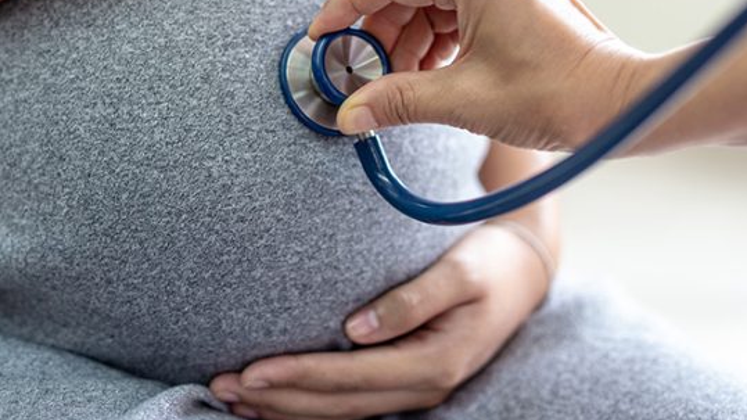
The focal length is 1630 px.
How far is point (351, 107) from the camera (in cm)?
63.3
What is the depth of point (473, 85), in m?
0.614
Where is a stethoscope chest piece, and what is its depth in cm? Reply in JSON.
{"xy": [329, 74], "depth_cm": 65.5}
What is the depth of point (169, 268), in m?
0.652
